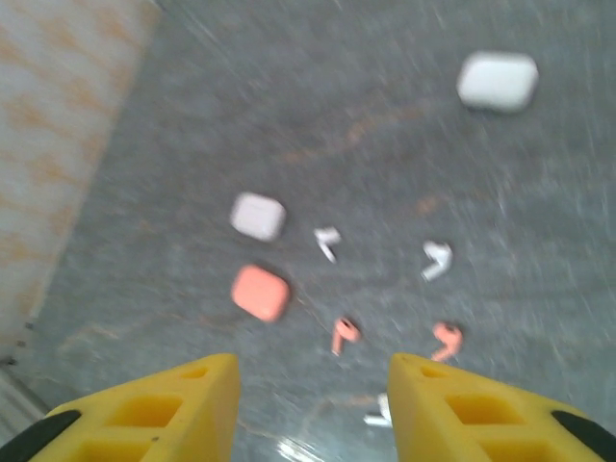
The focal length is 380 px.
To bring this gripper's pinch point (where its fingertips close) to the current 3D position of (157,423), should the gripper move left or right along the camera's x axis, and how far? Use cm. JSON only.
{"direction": "left", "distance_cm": 3.0}

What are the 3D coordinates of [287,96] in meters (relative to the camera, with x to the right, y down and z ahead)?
(-0.030, -0.159, 0.456)

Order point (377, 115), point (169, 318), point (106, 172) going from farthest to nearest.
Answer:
point (106, 172) > point (169, 318) > point (377, 115)

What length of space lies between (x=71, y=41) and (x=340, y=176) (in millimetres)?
564

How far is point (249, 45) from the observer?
1.696 ft

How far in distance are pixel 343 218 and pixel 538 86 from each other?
8.16 inches

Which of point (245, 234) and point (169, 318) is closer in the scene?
point (245, 234)

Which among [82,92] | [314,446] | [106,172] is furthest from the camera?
[82,92]

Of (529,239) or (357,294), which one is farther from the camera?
(357,294)

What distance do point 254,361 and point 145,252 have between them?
8.98 inches

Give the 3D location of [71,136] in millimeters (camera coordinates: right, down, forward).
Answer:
(-424, -162, 658)

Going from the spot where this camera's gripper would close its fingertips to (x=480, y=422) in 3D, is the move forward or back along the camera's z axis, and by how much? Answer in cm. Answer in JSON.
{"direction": "back", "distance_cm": 2.2}

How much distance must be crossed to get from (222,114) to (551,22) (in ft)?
1.232

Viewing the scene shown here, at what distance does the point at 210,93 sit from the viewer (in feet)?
1.732

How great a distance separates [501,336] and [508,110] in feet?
0.634

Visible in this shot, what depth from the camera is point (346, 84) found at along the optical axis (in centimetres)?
42.0

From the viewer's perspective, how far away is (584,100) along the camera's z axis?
0.991 ft

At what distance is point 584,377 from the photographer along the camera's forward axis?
10.01 inches

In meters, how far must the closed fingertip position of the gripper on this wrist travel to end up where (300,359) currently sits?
0.276

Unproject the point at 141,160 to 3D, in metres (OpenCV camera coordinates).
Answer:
(-0.256, -0.101, 0.562)

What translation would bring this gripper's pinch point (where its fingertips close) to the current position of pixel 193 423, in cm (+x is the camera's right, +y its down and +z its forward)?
(-2.0, -0.3, -3.2)

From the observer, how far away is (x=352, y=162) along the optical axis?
0.388 metres

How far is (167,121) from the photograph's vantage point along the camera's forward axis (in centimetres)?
55.7

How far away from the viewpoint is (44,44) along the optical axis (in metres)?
0.601

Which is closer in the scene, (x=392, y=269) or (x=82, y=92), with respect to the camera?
(x=392, y=269)

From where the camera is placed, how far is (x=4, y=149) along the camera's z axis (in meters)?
0.581

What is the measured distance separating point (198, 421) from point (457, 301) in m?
0.279
